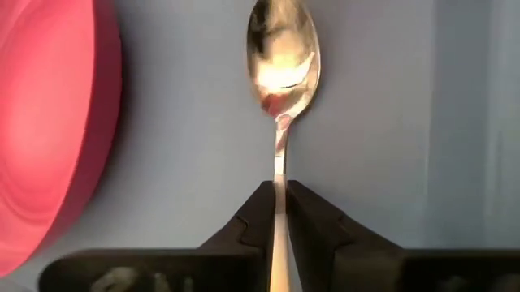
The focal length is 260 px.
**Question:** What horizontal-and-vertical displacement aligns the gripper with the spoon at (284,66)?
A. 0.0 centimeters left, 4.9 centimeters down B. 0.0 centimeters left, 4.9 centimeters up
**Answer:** B

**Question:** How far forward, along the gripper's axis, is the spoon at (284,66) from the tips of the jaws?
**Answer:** 1.6 centimeters.

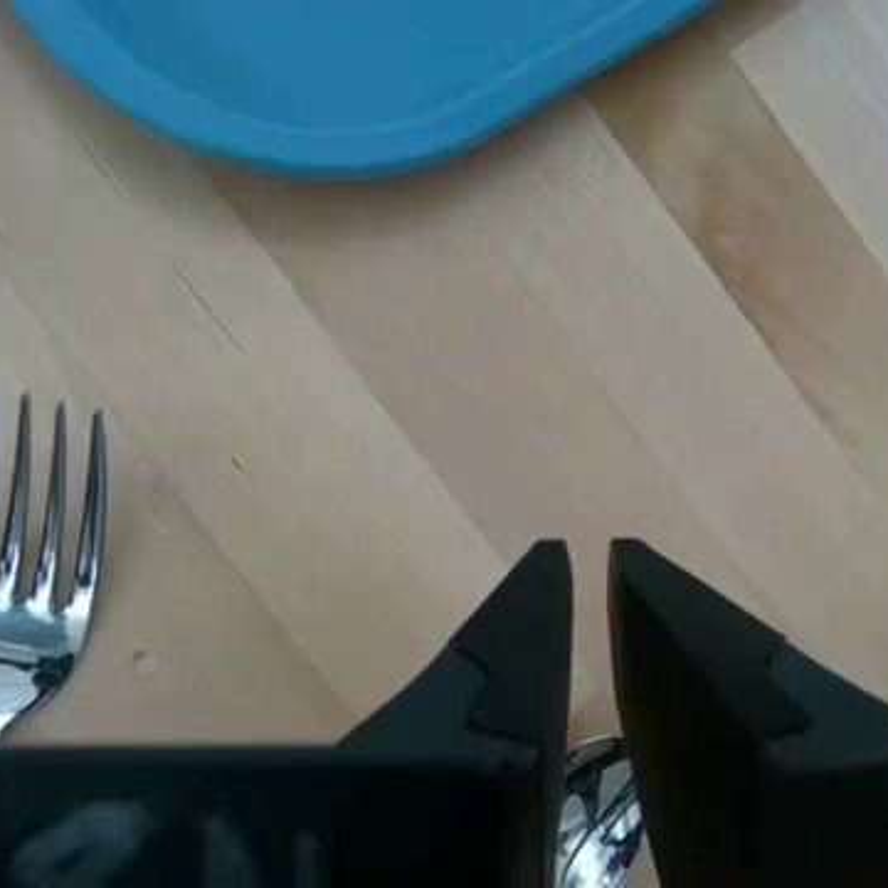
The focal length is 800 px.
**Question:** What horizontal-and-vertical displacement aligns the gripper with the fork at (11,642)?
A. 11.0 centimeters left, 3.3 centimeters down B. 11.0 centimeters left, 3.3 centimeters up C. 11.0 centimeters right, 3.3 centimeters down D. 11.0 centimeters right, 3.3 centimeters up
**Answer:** A

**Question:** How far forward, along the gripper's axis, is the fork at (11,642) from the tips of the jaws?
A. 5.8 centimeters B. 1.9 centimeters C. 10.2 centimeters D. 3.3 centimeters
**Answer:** D

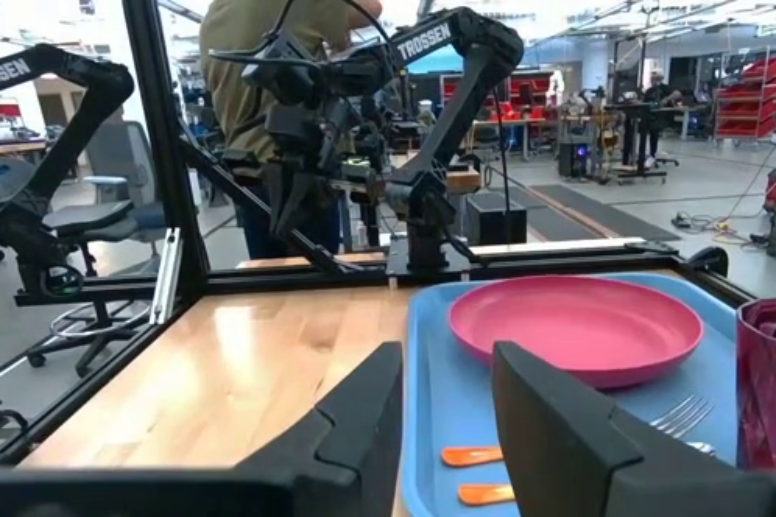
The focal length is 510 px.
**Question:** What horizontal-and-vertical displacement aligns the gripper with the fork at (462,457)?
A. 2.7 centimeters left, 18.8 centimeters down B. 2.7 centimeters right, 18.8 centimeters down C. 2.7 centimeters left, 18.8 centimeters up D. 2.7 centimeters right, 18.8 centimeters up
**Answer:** B

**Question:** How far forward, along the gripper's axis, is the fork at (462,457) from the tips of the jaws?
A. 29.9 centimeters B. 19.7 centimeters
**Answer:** B

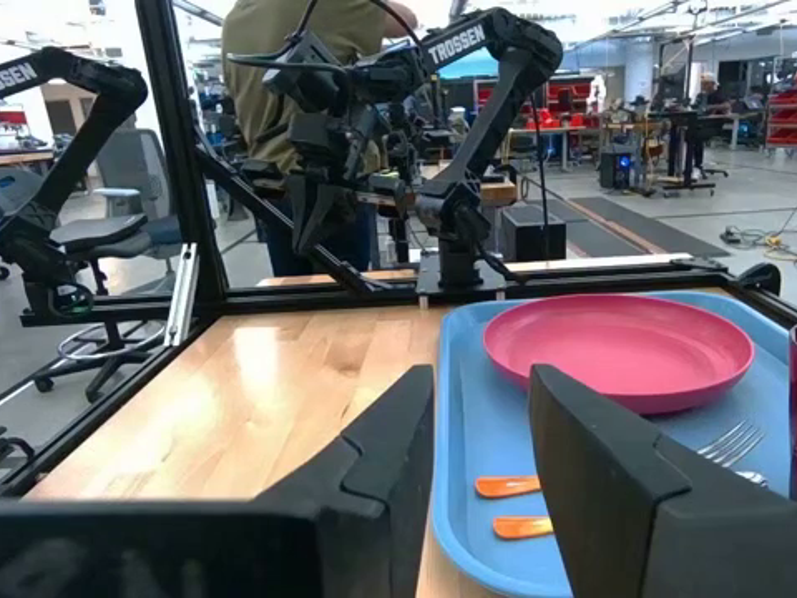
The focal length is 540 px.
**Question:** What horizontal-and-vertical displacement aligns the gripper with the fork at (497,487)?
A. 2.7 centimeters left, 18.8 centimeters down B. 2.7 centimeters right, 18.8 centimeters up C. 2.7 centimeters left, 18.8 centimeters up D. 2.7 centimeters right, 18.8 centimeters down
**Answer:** D

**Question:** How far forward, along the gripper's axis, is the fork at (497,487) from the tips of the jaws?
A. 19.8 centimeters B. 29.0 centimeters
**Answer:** A

